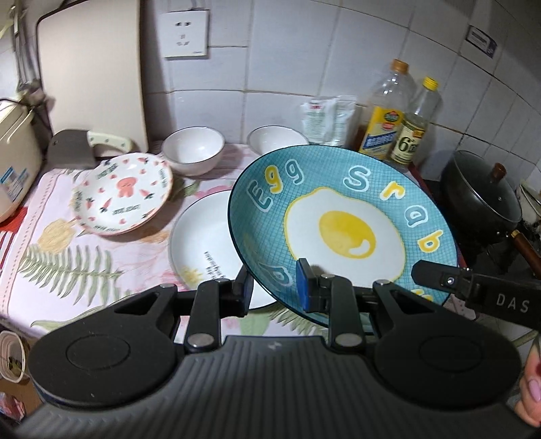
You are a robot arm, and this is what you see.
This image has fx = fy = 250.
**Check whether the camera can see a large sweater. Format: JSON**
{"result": false}

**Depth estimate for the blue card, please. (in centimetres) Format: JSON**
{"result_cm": null}

**Could you work out the distance between the spot at column 257, row 302 and the cutting board at column 91, row 70 (centimetres)? Format: JSON**
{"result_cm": 50.6}

**Has the white plate at column 206, row 242 got more than 30 cm of space between it and the camera? Format: JSON**
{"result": true}

